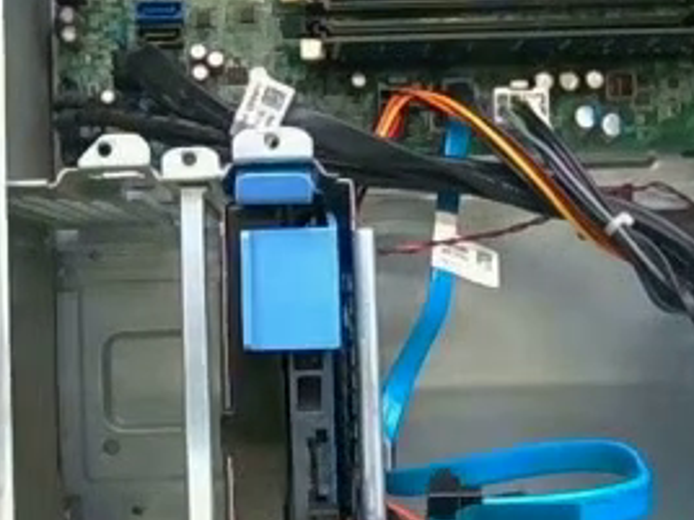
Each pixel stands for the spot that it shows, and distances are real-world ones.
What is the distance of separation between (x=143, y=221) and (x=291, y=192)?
5.37 inches

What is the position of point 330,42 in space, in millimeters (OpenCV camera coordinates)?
(-6, -73, 341)

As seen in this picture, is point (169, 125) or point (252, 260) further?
point (169, 125)

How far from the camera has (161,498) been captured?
0.369m

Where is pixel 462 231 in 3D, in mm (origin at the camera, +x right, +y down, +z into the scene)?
(36, -9, 324)

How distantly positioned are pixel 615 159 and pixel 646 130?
0.049ft

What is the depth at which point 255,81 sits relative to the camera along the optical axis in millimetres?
288

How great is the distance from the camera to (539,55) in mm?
359

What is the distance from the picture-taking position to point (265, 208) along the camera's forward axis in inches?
8.80

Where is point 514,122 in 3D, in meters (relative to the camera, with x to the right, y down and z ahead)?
(0.054, -0.045, 0.335)

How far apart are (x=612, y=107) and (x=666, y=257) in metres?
0.079

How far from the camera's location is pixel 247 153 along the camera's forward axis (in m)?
0.219

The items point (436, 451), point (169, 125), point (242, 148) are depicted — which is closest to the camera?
point (242, 148)

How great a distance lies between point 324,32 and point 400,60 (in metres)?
0.029

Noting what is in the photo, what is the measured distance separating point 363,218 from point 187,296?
0.108 metres

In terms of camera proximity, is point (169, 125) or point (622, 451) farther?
point (169, 125)

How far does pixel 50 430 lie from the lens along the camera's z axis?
34.6cm

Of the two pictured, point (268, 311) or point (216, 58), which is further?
point (216, 58)

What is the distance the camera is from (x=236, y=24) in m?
0.361

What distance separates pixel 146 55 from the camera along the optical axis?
314mm

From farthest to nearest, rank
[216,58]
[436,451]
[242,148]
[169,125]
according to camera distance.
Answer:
[436,451] → [216,58] → [169,125] → [242,148]

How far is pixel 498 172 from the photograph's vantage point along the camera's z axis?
1.053 feet

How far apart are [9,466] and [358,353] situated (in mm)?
79
